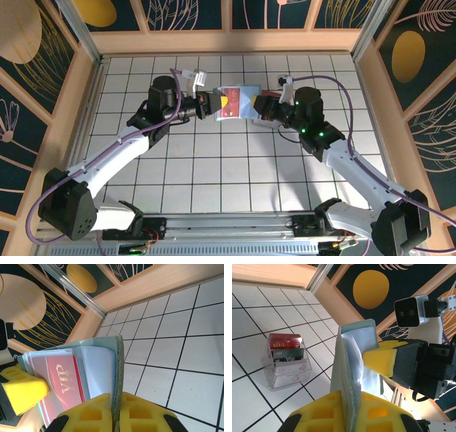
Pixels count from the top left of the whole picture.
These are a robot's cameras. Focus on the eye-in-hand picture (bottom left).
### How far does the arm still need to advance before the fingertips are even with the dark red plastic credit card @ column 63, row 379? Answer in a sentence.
In the pointing direction, the distance still to close between the jaws and the dark red plastic credit card @ column 63, row 379 is 3.3 centimeters.

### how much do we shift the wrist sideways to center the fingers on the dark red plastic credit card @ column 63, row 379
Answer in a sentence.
For the fingers to line up with the dark red plastic credit card @ column 63, row 379, the hand should shift 4.7 centimeters left.

